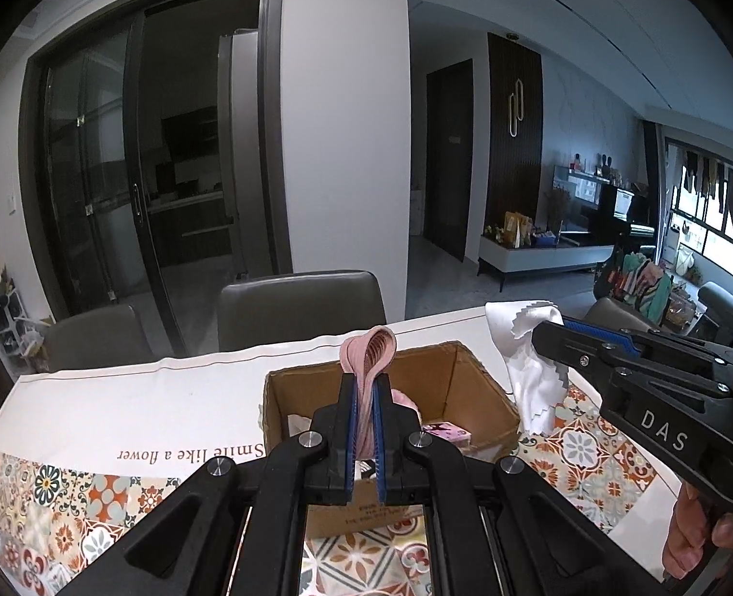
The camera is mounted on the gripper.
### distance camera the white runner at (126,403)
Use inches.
16.1

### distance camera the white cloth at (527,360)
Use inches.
5.4

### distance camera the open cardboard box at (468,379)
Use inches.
13.1

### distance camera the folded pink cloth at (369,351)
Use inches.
5.0

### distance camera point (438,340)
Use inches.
23.7

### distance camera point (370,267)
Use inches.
59.3

